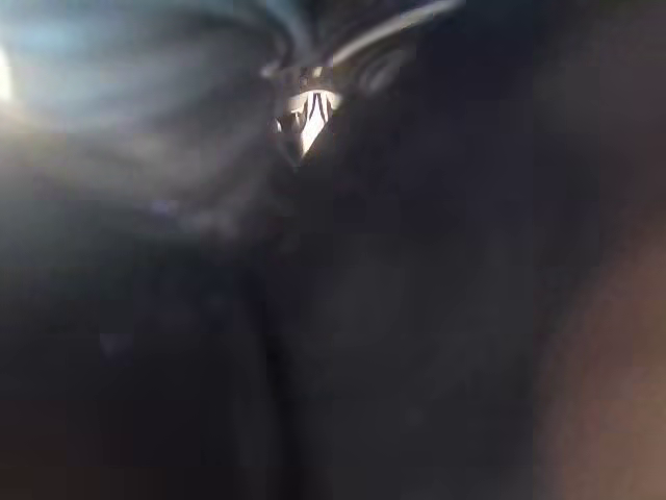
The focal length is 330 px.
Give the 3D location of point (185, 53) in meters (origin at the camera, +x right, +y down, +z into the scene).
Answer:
(-0.024, -0.039, 0.060)

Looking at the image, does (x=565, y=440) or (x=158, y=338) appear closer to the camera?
(x=565, y=440)

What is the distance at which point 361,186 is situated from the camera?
0.213 feet

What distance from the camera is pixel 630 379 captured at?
3.7 cm

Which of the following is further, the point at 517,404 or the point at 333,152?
the point at 333,152

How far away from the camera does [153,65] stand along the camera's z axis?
0.197 feet

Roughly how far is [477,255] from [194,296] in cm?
5.3

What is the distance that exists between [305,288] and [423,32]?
0.172 feet

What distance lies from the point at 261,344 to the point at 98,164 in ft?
0.161

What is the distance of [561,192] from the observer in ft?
0.154

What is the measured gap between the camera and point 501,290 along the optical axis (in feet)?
0.167

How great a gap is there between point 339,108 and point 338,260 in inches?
1.28

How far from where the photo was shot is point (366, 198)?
6.4 centimetres

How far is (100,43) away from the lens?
55mm

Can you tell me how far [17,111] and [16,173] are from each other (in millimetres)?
11

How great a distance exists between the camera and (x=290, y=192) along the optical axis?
7.2 cm

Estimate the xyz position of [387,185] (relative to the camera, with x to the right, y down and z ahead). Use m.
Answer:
(0.014, -0.015, 0.062)

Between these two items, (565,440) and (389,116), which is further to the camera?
(389,116)

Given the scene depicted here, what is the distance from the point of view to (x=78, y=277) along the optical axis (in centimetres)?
6.1

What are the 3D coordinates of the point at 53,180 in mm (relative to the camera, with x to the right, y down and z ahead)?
(-52, -17, 65)

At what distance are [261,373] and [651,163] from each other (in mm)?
65
